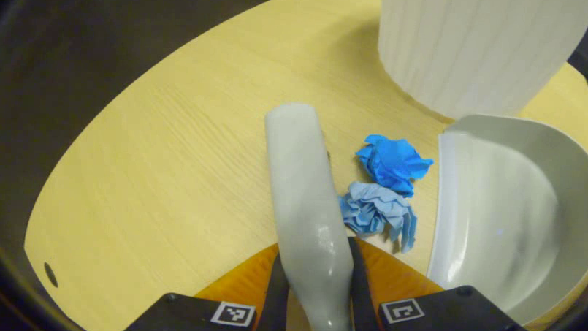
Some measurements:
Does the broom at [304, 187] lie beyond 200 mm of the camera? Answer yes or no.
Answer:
no
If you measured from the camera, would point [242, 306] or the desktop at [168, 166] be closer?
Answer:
point [242, 306]
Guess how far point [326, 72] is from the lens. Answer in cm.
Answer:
22.0 cm
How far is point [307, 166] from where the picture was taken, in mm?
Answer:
132 mm
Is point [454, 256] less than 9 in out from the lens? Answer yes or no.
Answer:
yes
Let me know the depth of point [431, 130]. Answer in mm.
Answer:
178 mm
